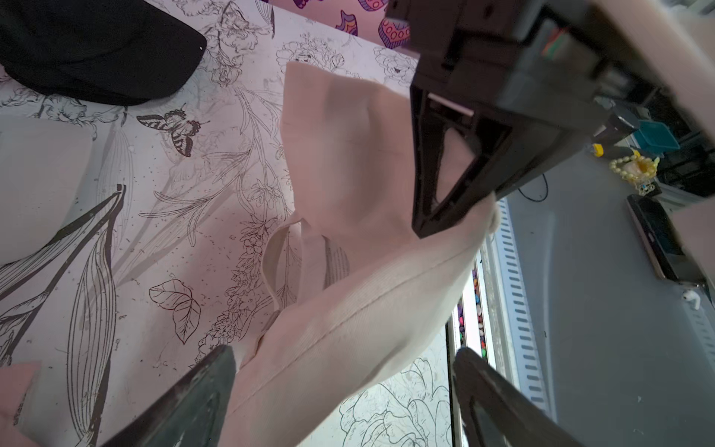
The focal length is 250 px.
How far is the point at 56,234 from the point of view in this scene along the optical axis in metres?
0.261

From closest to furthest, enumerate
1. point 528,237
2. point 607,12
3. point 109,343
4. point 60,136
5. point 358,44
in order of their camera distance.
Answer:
point 607,12 < point 109,343 < point 60,136 < point 528,237 < point 358,44

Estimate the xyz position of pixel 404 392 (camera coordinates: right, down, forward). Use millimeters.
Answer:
(67, 184, 283)

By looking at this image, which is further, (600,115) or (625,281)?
(625,281)

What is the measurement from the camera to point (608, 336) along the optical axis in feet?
1.252

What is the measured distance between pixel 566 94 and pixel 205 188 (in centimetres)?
34.7

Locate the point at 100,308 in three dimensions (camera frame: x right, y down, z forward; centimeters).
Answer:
(-23.9, 8.3, 24.4)

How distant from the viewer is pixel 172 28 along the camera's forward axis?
1.215 ft

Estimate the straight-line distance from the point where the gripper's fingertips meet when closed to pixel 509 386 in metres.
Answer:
0.053

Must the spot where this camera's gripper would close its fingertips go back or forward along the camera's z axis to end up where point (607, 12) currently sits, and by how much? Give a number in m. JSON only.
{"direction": "back", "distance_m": 0.025}

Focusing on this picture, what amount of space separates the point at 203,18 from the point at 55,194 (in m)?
0.366

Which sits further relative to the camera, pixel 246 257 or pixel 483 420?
pixel 246 257

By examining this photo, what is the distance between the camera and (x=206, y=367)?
0.077 m

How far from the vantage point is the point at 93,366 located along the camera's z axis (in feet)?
0.741

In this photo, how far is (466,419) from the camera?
0.091m

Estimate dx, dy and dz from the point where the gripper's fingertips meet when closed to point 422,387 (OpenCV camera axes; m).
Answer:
(0.089, 0.132, 0.194)

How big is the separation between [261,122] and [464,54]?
35.5cm

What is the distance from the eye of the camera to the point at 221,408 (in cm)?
8.3

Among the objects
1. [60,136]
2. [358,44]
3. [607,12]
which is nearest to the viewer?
[607,12]

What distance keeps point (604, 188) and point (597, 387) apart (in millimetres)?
396

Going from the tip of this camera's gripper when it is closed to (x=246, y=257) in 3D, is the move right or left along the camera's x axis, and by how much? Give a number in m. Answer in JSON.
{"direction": "left", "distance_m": 0.118}

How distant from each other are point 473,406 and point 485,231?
0.065m

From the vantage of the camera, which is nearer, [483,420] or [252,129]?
[483,420]

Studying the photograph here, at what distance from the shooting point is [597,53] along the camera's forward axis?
0.257 ft

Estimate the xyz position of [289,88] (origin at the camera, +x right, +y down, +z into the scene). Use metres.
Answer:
(-0.042, -0.091, 0.189)

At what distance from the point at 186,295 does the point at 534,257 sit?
500 mm

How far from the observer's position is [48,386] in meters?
0.214
